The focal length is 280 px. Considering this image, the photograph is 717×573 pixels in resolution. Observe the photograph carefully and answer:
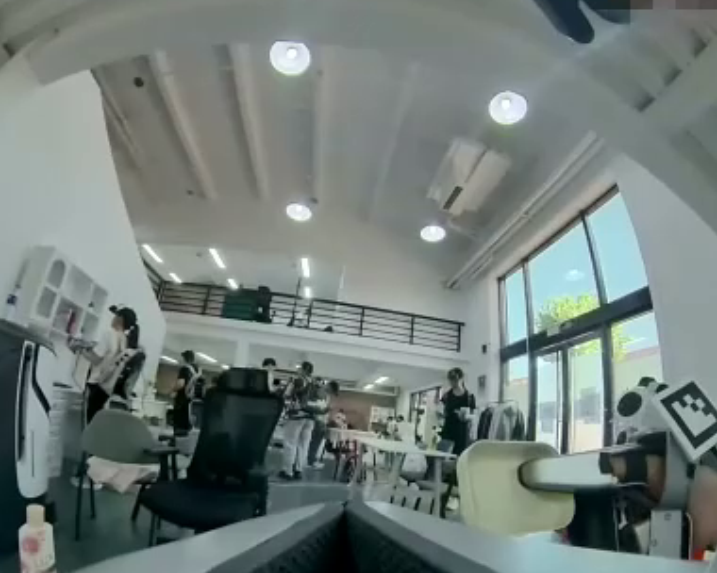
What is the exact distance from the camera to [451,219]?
20.640 ft

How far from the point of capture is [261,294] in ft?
20.943

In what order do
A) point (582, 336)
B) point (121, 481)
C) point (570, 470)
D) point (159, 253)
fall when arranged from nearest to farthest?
1. point (570, 470)
2. point (121, 481)
3. point (582, 336)
4. point (159, 253)

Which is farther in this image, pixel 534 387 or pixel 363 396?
pixel 363 396

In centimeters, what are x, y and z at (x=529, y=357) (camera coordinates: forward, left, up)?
(473.6, -317.9, -117.0)

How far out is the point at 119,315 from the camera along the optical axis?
1975 mm

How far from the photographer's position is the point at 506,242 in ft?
18.769

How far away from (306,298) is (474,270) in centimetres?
402.1

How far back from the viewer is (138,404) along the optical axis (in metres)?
2.926

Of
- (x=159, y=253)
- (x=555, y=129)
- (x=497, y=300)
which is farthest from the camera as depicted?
(x=159, y=253)

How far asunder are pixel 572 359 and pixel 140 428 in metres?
5.258

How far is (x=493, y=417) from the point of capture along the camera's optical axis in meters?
4.586

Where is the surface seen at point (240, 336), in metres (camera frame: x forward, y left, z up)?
(5.770, 2.539, -1.002)

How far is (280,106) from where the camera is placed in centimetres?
512.7

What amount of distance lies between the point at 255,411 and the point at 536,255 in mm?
5776

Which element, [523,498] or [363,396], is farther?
[363,396]

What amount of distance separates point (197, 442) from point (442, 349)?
5.959m

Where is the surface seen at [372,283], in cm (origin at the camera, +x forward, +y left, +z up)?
(690.3, -33.8, 7.5)

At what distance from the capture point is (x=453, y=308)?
6.966 metres

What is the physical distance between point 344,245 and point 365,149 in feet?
7.457

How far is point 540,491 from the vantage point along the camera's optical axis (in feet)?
0.564

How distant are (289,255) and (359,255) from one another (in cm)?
166.9

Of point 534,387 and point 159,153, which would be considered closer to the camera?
point 534,387
